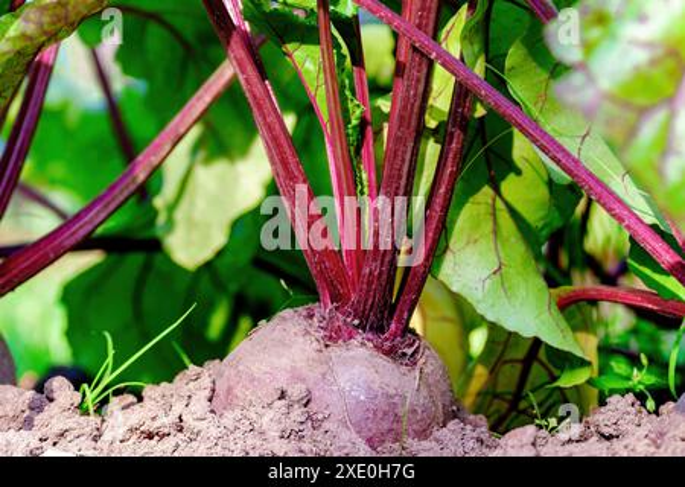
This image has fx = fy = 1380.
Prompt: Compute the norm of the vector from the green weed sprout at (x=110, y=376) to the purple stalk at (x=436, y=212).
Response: 12.4 cm

